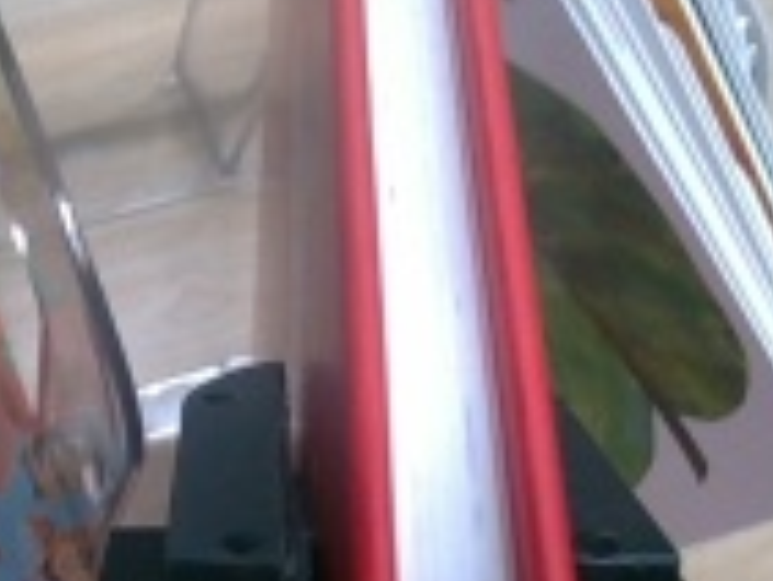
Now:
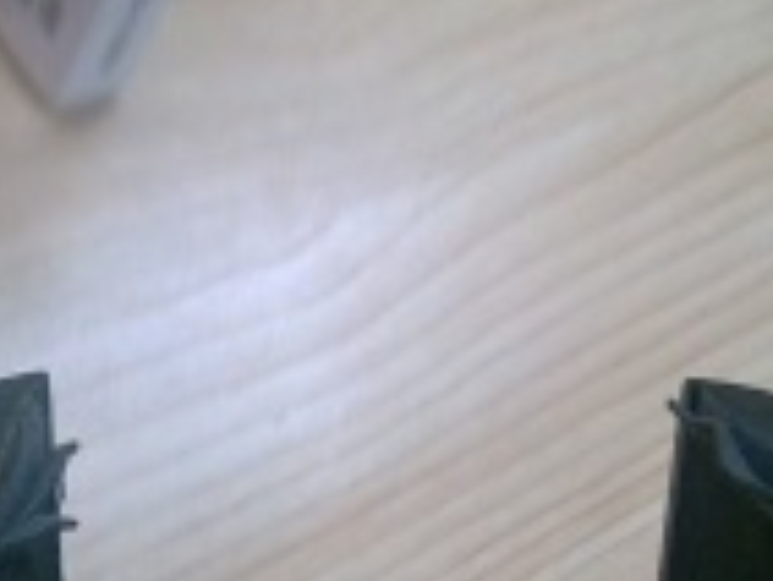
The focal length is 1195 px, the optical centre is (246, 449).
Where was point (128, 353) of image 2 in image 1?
out of view
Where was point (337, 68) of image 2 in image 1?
[716, 553]
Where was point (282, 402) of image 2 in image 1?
out of view
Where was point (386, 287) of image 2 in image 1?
out of view
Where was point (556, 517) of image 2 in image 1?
out of view
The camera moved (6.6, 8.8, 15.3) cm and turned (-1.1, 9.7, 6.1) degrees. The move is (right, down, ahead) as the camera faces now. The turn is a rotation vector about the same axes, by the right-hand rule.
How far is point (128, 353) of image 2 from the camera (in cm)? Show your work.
In image 1: out of view, so can't triangulate
Depth: about 20.5 cm
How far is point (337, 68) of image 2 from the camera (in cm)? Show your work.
In image 1: (716, 553)
Lens distortion: small
With the camera's turn undone = (716, 553) rotated by (1.1, -9.7, -6.1) degrees = (502, 488)
Disparity in y = 488 - 68 = 420 px
Pixels from centre = 488 - 449 = 39 px
Depth = (focal length * move down - pixels from centre * move ahead) / disparity = (1195 * 8.8 - 39 * 15.3) / 420 = (10516 - 596.7) / 420 = 9919.3 / 420 = 23.6 cm
